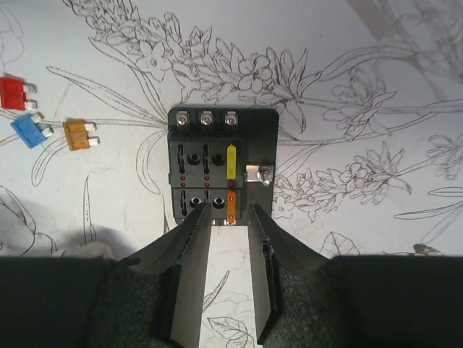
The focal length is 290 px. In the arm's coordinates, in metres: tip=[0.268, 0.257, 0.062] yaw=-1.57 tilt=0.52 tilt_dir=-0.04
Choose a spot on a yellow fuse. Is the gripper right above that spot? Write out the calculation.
Yellow fuse: pixel (230, 150)
Spot straight below the gripper: (223, 185)
Gap right in the image ~ 0.005 m
Gap up in the image ~ 0.024 m
Image right, in the arm's axes = (cos(yaw), sin(yaw)) = (cos(-1.57), sin(-1.57)) = (0.001, -1.000)
Image up, in the arm's axes = (-sin(yaw), cos(yaw)) = (1.000, 0.001)
Move = gap right * image right + gap up * image up = 0.005 * (0.001, -1.000) + 0.024 * (1.000, 0.001) = (0.024, -0.005) m
Goal = tip + move = (0.268, 0.257) + (0.024, -0.005) = (0.292, 0.252) m
Length of the move = sqrt(0.024**2 + (-0.005)**2) = 0.025 m
Lined up (within 0.02 m)? 0.025 >= 0.02, so no
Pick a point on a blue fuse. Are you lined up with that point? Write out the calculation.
Blue fuse: pixel (26, 126)
Spot straight below the gripper: (223, 185)
Gap right in the image ~ -0.127 m
Gap up in the image ~ 0.035 m
Image right, in the arm's axes = (cos(yaw), sin(yaw)) = (cos(-1.57), sin(-1.57)) = (0.001, -1.000)
Image up, in the arm's axes = (-sin(yaw), cos(yaw)) = (1.000, 0.001)
Move = gap right * image right + gap up * image up = -0.127 * (0.001, -1.000) + 0.035 * (1.000, 0.001) = (0.035, 0.127) m
Goal = tip + move = (0.268, 0.257) + (0.035, 0.127) = (0.303, 0.384) m
Length of the move = sqrt(0.035**2 + 0.127**2) = 0.132 m
Lined up (within 0.02 m)? 0.132 >= 0.02, so no
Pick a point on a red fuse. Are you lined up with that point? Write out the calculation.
Red fuse: pixel (15, 90)
Spot straight below the gripper: (223, 185)
Gap right in the image ~ -0.127 m
Gap up in the image ~ 0.057 m
Image right, in the arm's axes = (cos(yaw), sin(yaw)) = (cos(-1.57), sin(-1.57)) = (0.001, -1.000)
Image up, in the arm's axes = (-sin(yaw), cos(yaw)) = (1.000, 0.001)
Move = gap right * image right + gap up * image up = -0.127 * (0.001, -1.000) + 0.057 * (1.000, 0.001) = (0.057, 0.127) m
Goal = tip + move = (0.268, 0.257) + (0.057, 0.127) = (0.325, 0.384) m
Length of the move = sqrt(0.057**2 + 0.127**2) = 0.139 m
Lined up (within 0.02 m)? 0.139 >= 0.02, so no
